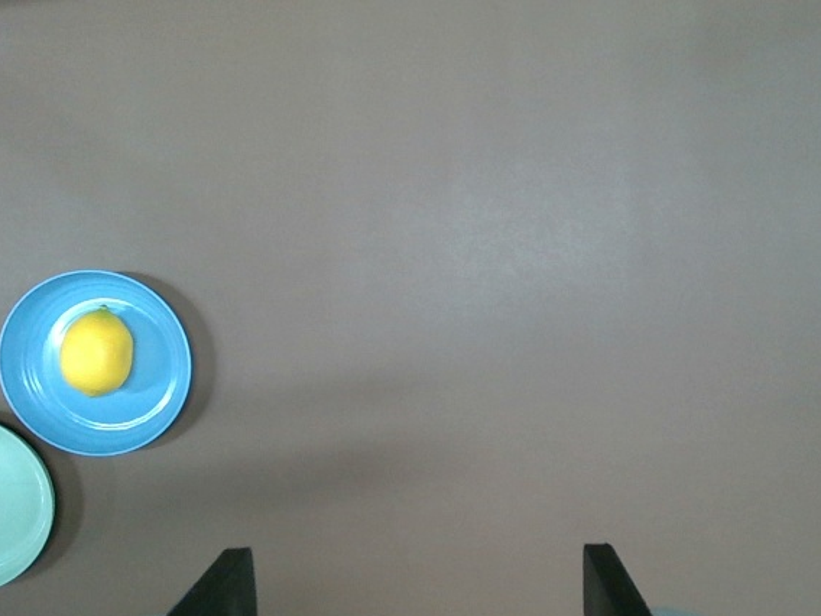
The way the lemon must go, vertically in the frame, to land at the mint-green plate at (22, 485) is down.
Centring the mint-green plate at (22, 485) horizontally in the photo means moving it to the right.
